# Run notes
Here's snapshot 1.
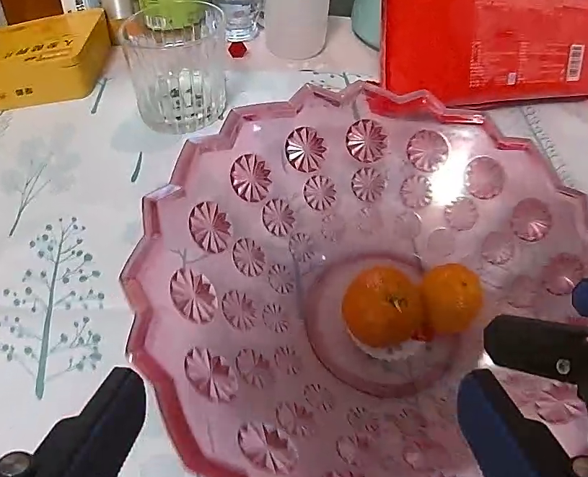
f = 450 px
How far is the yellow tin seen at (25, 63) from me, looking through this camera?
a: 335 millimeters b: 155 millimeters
a
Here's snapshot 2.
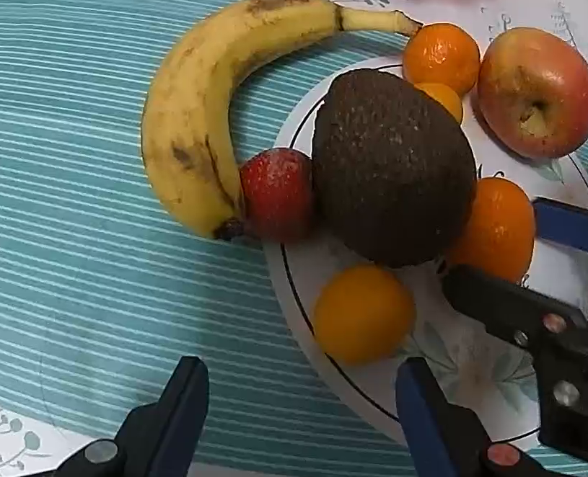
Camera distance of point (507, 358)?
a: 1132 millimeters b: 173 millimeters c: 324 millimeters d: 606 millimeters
b
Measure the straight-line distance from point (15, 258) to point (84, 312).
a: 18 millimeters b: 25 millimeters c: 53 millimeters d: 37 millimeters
d
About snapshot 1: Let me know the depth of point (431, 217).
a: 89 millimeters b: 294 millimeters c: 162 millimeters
b
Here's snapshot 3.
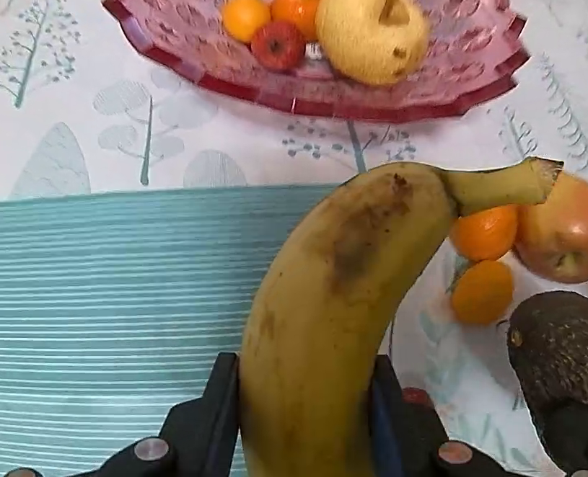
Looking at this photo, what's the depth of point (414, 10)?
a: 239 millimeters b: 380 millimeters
a
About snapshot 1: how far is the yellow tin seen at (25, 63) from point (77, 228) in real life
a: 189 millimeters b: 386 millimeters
a
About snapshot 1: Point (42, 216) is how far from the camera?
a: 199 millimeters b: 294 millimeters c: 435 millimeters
b
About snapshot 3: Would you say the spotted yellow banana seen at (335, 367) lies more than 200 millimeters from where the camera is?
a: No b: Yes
a
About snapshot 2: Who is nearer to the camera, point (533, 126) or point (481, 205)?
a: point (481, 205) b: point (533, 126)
a
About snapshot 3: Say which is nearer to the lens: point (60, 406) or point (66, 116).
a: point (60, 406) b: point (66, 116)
a
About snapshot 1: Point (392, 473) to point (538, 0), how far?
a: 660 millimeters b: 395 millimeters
b
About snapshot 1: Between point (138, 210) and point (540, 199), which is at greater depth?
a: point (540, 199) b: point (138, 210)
b
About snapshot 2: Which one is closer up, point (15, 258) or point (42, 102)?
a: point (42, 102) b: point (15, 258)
b
